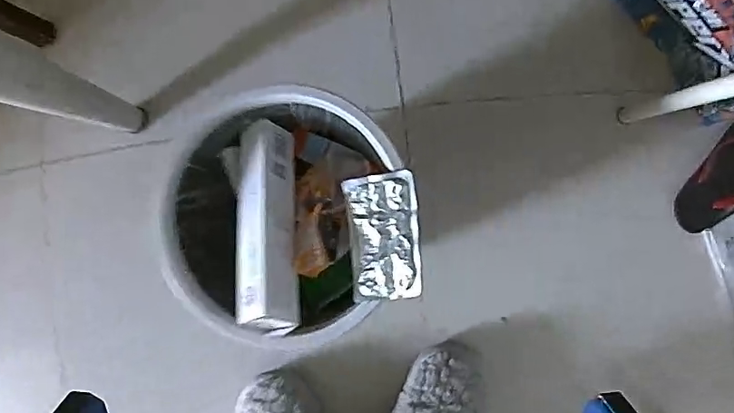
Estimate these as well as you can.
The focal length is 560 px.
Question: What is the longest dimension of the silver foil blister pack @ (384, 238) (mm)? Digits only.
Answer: 113

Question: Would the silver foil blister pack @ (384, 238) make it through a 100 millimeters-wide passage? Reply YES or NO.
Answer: YES

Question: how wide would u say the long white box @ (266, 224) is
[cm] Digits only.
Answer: 5.6

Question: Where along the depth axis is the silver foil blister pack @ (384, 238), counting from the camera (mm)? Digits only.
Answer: 495

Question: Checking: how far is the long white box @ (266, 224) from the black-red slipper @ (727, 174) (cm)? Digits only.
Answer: 66.2

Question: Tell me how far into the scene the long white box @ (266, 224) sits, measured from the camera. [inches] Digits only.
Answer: 20.3

